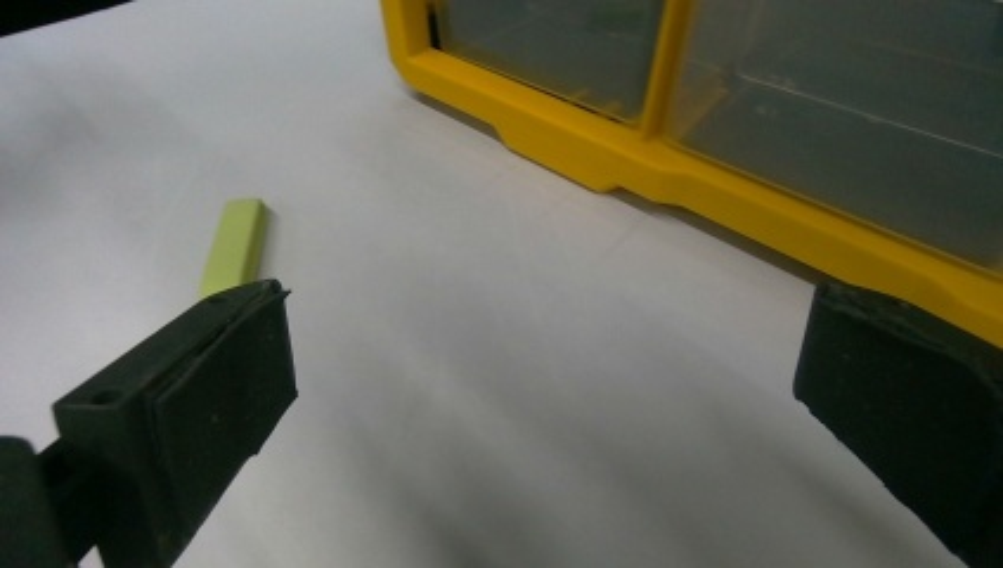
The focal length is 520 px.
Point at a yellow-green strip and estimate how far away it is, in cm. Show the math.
Location: (237, 242)
Opposite edges: (214, 245), (258, 254)
Size in the image = sqrt((258 - 214)^2 + (254 - 245)^2) = 45 px
Physical size ≈ 1.5 cm
Depth = focal length * physical size / size in the image = 520 * 1.5 / 45 = 17.3 cm
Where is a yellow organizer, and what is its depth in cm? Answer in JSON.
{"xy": [796, 117], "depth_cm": 15.2}
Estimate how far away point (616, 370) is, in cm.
15.6
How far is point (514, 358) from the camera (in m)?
0.160
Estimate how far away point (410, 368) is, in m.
0.158
